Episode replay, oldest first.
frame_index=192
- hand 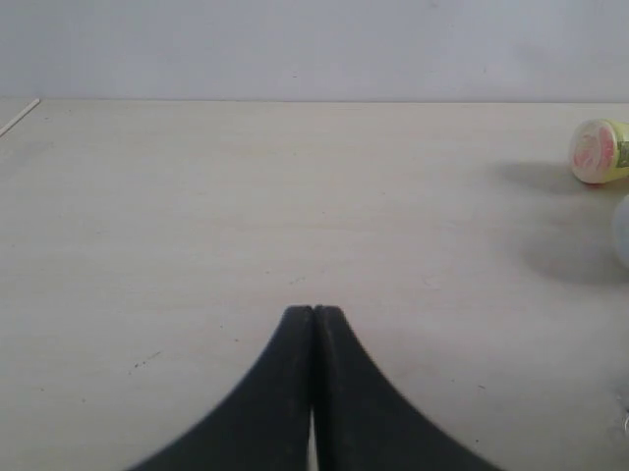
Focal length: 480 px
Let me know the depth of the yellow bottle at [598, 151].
45.1 cm
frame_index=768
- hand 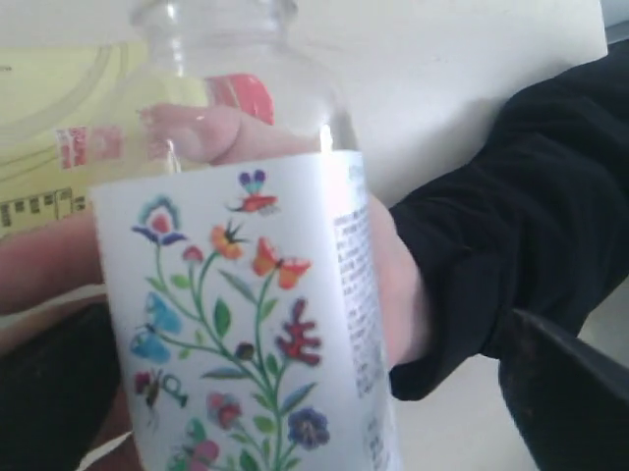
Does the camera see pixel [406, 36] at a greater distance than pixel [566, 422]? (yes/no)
yes
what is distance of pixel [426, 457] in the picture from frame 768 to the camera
33.4 cm
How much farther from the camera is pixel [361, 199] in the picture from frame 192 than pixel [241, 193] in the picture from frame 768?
38.2 cm
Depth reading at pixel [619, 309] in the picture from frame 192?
35.3 cm
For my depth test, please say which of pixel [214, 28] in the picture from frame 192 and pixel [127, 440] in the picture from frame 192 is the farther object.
pixel [214, 28] in the picture from frame 192
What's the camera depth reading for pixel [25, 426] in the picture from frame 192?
28.3 cm
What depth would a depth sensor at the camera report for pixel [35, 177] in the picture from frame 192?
51.0 cm
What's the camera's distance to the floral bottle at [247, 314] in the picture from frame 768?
9.1 cm
